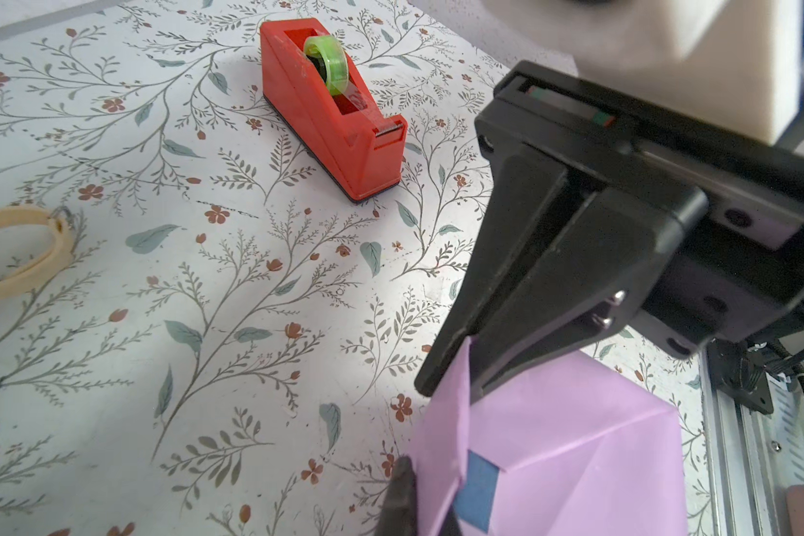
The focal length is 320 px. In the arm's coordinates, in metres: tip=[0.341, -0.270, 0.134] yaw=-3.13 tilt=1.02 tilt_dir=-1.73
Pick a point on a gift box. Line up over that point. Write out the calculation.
Gift box: at (552, 463)
Where the gripper would land: (417, 476)
Error right in the image ≈ 0.044 m
Error up in the image ≈ 0.003 m
Image right, in the arm's axes = (cos(yaw), sin(yaw)) = (cos(-3.13), sin(-3.13)) = (-1.000, -0.012)
Image up, in the arm's axes = (-sin(yaw), cos(yaw)) = (0.012, -1.000)
Move = error right * image right + error up * image up = 0.044 * (-1.000, -0.012) + 0.003 * (0.012, -1.000) = (-0.044, -0.004) m
New position = tip + move = (0.341, -0.270) + (-0.044, -0.004) = (0.297, -0.274) m
Length of the move = sqrt((-0.044)^2 + (-0.004)^2) = 0.044 m
Lined up to begin with (within 0.02 m)? 0.044 >= 0.02, so no
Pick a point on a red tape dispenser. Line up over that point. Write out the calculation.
Red tape dispenser: at (317, 91)
Where the gripper would land: (417, 476)
Error right in the image ≈ -0.066 m
Error up in the image ≈ 0.267 m
Image right, in the arm's axes = (cos(yaw), sin(yaw)) = (cos(-3.13), sin(-3.13)) = (-1.000, -0.012)
Image up, in the arm's axes = (-sin(yaw), cos(yaw)) = (0.012, -1.000)
Move = error right * image right + error up * image up = -0.066 * (-1.000, -0.012) + 0.267 * (0.012, -1.000) = (0.069, -0.266) m
New position = tip + move = (0.341, -0.270) + (0.069, -0.266) = (0.410, -0.536) m
Length of the move = sqrt(0.069^2 + (-0.266)^2) = 0.275 m
Lined up to begin with (within 0.02 m)? 0.275 >= 0.02, so no
